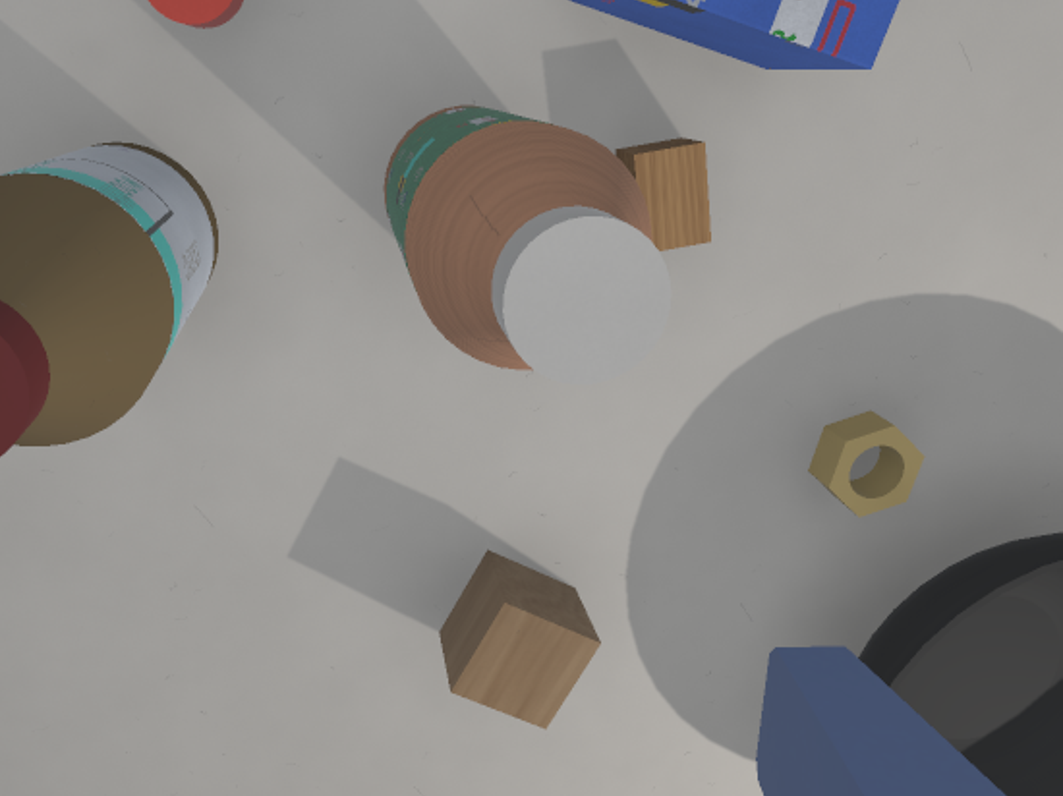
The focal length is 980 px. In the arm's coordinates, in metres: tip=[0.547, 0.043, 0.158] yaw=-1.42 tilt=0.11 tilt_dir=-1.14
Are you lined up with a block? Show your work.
Block: pixel (673, 190)
Spot straight below the gripper: (334, 240)
Offset right in the picture ≈ 0.108 m
Offset up in the picture ≈ 0.016 m
Picture right, in the arm's axes = (cos(yaw), sin(yaw)) = (cos(-1.42), sin(-1.42)) = (0.150, -0.989)
Picture up, in the arm's axes = (-sin(yaw), cos(yaw)) = (0.989, 0.150)
Move = offset right * picture right + offset up * picture up = 0.108 * (0.150, -0.989) + 0.016 * (0.989, 0.150) = (0.032, -0.104) m
Target = tip + move = (0.547, 0.043) + (0.032, -0.104) = (0.579, -0.061) m
Length of the move = sqrt(0.032^2 + (-0.104)^2) = 0.109 m
Lined up (within 0.02 m)? 0.109 >= 0.02, so no
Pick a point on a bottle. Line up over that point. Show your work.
Bottle: pixel (551, 269)
Spot straight below the gripper: (334, 240)
Offset right in the picture ≈ 0.038 m
Offset up in the picture ≈ 0.022 m (measured parallel to the ground, though from here the point appears below the landing spot)
Picture right, in the arm's axes = (cos(yaw), sin(yaw)) = (cos(-1.42), sin(-1.42)) = (0.150, -0.989)
Picture up, in the arm's axes = (-sin(yaw), cos(yaw)) = (0.989, 0.150)
Move = offset right * picture right + offset up * picture up = 0.038 * (0.150, -0.989) + 0.022 * (0.989, 0.150) = (0.027, -0.034) m
Target = tip + move = (0.547, 0.043) + (0.027, -0.034) = (0.574, 0.009) m
Length of the move = sqrt(0.027^2 + (-0.034)^2) = 0.043 m
Lined up before the move (within 0.02 m)? 0.043 >= 0.02, so no
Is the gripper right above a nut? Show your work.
Nut: pixel (884, 474)
Spot straight below the gripper: (334, 240)
Offset right in the picture ≈ 0.201 m
Offset up in the picture ≈ -0.093 m
Picture right, in the arm's axes = (cos(yaw), sin(yaw)) = (cos(-1.42), sin(-1.42)) = (0.150, -0.989)
Picture up, in the arm's axes = (-sin(yaw), cos(yaw)) = (0.989, 0.150)
Move = offset right * picture right + offset up * picture up = 0.201 * (0.150, -0.989) + (-0.093) * (0.989, 0.150) = (-0.062, -0.213) m
Target = tip + move = (0.547, 0.043) + (-0.062, -0.213) = (0.485, -0.170) m
Length of the move = sqrt((-0.062)^2 + (-0.213)^2) = 0.222 m
Lined up (within 0.02 m)? 0.222 >= 0.02, so no
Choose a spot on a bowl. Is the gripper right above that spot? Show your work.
Bowl: pixel (988, 667)
Spot straight below the gripper: (334, 240)
Offset right in the picture ≈ 0.263 m
Offset up in the picture ≈ -0.187 m
Picture right, in the arm's axes = (cos(yaw), sin(yaw)) = (cos(-1.42), sin(-1.42)) = (0.150, -0.989)
Picture up, in the arm's axes = (-sin(yaw), cos(yaw)) = (0.989, 0.150)
Move = offset right * picture right + offset up * picture up = 0.263 * (0.150, -0.989) + (-0.187) * (0.989, 0.150) = (-0.145, -0.288) m
Target = tip + move = (0.547, 0.043) + (-0.145, -0.288) = (0.402, -0.245) m
Length of the move = sqrt((-0.145)^2 + (-0.288)^2) = 0.322 m
Lined up (within 0.02 m)? 0.322 >= 0.02, so no
